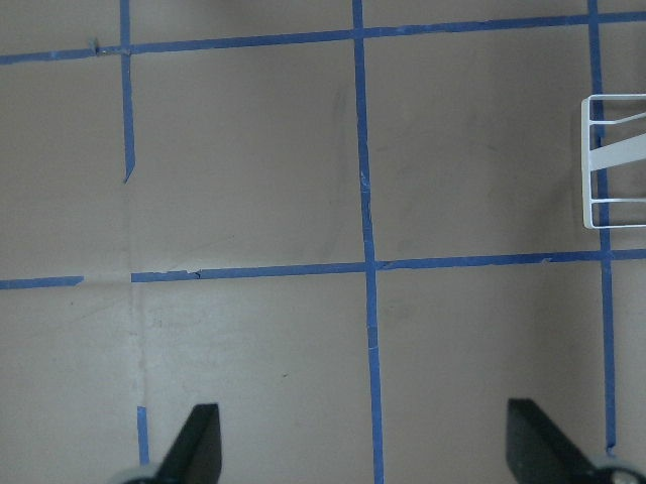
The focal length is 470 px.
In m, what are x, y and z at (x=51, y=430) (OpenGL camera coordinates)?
(-0.292, -0.201, -0.499)

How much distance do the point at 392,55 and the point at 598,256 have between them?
0.291 meters

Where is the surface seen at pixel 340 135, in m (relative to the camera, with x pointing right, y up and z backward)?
(0.016, 0.109, -0.481)

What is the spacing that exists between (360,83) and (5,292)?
43.4 cm

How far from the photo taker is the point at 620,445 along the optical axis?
1.566ft

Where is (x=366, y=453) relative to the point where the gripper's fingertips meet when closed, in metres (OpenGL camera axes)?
(0.032, -0.162, -0.327)

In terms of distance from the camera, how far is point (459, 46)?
47.4cm

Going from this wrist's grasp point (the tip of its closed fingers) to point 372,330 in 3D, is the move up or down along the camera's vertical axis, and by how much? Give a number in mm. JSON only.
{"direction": "down", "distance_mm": 33}

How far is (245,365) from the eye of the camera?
49.0 cm

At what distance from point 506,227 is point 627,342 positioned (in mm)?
170

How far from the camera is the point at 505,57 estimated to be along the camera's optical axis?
0.473m

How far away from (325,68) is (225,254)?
0.714 ft

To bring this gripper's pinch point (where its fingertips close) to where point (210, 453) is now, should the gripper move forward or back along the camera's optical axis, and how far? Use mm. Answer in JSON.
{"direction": "back", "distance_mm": 26}

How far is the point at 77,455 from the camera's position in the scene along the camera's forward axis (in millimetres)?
499

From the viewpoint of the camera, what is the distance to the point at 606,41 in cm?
46.8

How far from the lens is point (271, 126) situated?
0.483 meters

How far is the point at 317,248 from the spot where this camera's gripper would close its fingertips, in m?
0.329

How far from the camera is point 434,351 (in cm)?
48.2

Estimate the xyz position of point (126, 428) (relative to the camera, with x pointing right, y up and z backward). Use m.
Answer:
(-0.210, -0.197, -0.496)

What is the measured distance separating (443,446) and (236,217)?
31.9cm

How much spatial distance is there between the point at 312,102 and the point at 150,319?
281mm

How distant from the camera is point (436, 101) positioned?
47.6 cm
